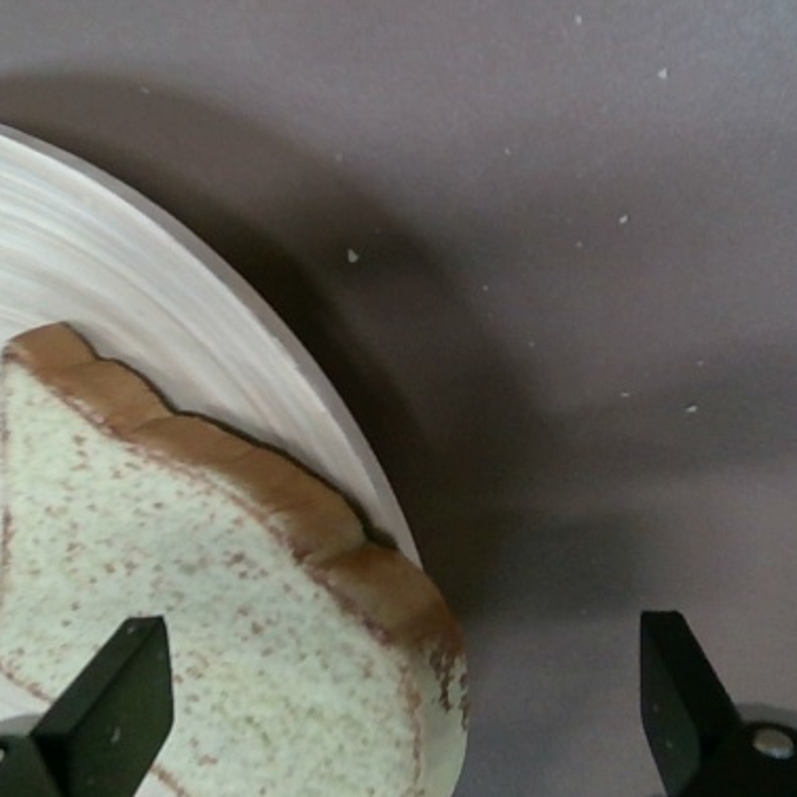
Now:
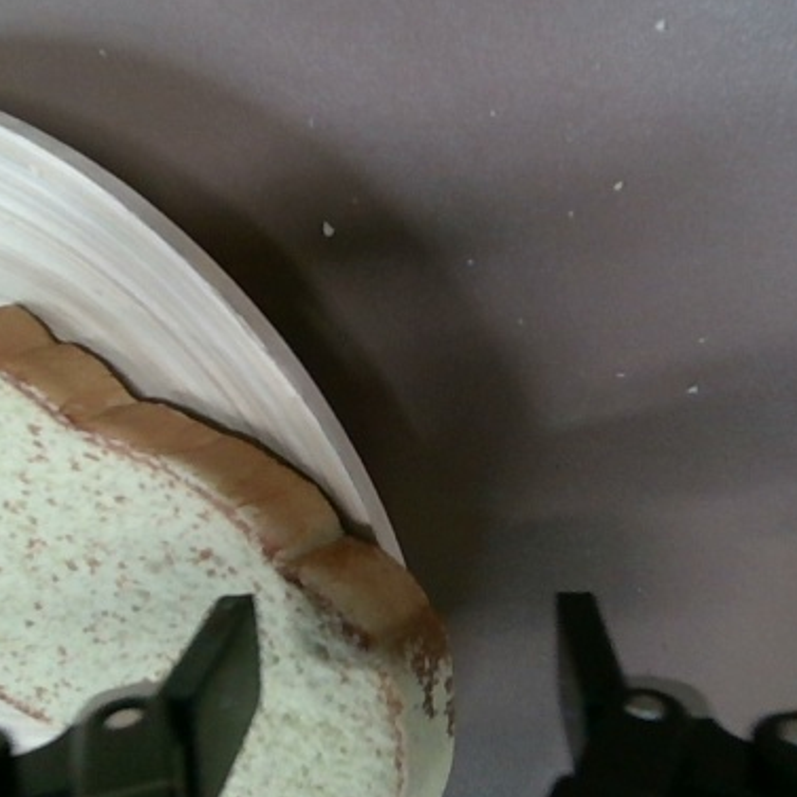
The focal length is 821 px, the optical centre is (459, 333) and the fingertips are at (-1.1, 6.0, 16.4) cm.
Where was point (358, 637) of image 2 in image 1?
[380, 635]
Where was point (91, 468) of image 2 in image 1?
[132, 476]
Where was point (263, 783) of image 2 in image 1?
[287, 774]
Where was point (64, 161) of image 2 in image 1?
[118, 194]
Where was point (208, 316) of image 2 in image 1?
[242, 335]
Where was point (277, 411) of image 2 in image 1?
[306, 424]
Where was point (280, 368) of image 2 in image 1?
[309, 385]
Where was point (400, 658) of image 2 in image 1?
[419, 654]
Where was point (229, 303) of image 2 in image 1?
[263, 324]
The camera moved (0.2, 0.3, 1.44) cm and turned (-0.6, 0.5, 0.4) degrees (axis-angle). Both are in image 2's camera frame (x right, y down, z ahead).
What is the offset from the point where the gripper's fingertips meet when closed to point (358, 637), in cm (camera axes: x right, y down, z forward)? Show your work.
Same point in image 1: (380, 635)
Lens distortion: small
Corrected for the turn = (380, 635) rotated by (0.6, -0.5, -0.4) degrees = (375, 626)
Shift in x = 375 - 358 = 17 px
Pixels from centre = 375 - 459 = -84 px
Depth = (focal length × move right - pixels from centre × move ahead) / shift = (821 × 0.2 - (-84) × 1.44) / 17 = (164.2 - (-120.96)) / 17 = 285.16 / 17 = 16.8 cm
Right of the camera = (x - centre x) × depth / focal length = (358 - 459) × 16.8 / 821 = -2.1 cm
Down from the camera = (y - centre y) × depth / focal length = (637 - 333) × 16.8 / 821 = 6.2 cm
Offset = (right, down, depth) - fingertips = (-2.1, 6.2, 16.8) - (-1.1, 6.0, 16.4) = (-1.0, 0.2, 0.4) cm
Would closing now pinch that exact spot? yes
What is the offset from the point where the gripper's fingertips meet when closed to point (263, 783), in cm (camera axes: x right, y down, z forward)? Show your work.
Same point in image 1: (287, 774)
Lens distortion: small
Corrected for the turn = (287, 774) rotated by (0.6, -0.5, -0.4) degrees = (284, 765)
Shift in x = 284 - 263 = 21 px
Pixels from centre = 284 - 459 = -175 px
Depth = (focal length × move right - pixels from centre × move ahead) / shift = (821 × 0.2 - (-175) × 1.44) / 21 = (164.2 - (-252)) / 21 = 416.2 / 21 = 19.8 cm
Right of the camera ≈ -4.8 cm
Down from the camera ≈ 11.0 cm
Offset = (right, down, depth) - fingertips = (-4.8, 11.0, 19.8) - (-1.1, 6.0, 16.4) = (-3.7, 5.0, 3.4) cm
Would closing now pinch that exact spot? no
